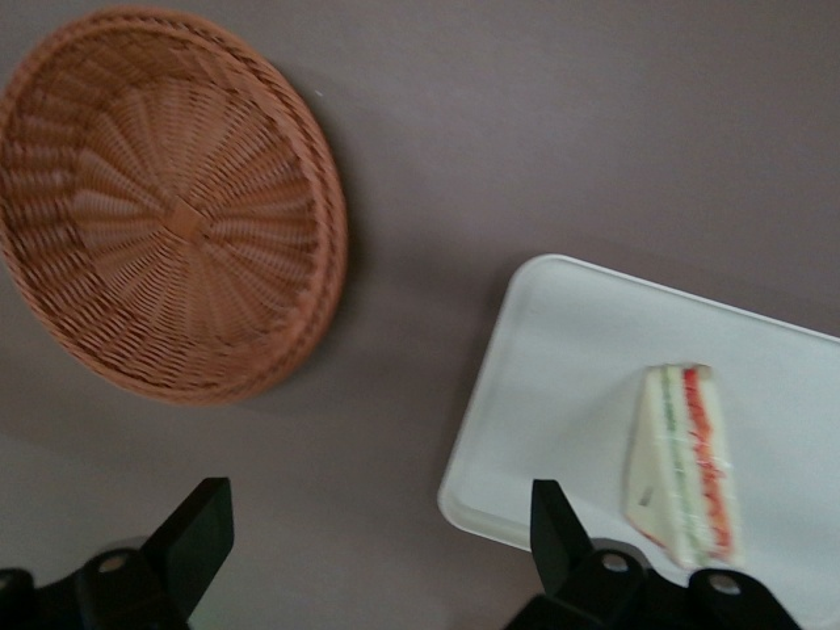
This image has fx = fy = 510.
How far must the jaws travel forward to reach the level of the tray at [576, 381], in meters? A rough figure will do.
Approx. 0.26 m.

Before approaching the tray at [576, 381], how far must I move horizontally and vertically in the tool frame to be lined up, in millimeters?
Right: 141 mm; down: 40 mm.

